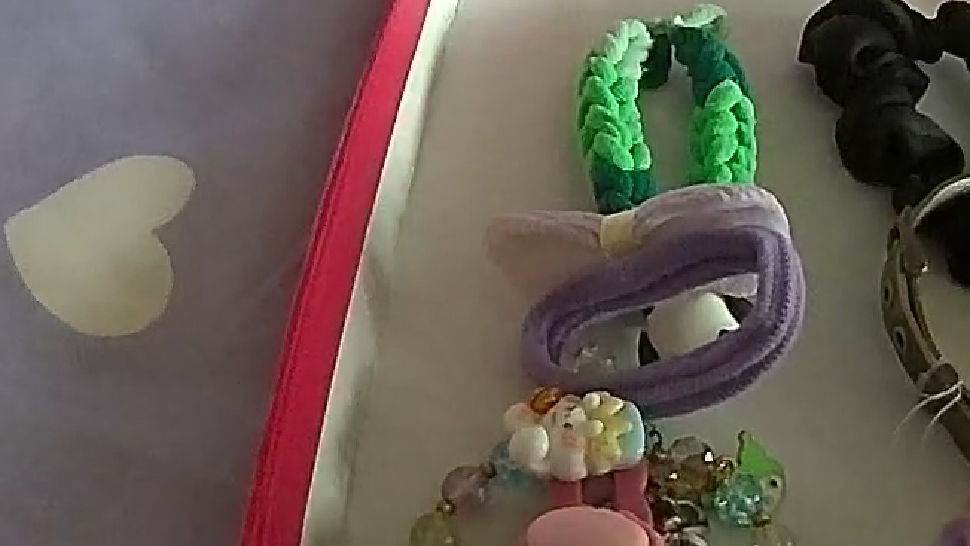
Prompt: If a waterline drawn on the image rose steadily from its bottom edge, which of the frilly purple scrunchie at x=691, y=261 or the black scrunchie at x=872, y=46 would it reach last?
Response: the black scrunchie

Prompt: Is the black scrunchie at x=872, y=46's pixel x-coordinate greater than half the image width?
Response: yes

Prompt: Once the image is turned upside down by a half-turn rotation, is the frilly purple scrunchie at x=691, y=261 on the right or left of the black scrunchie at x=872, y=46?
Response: right

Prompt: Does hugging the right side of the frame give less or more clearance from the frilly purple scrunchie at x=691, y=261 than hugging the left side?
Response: less

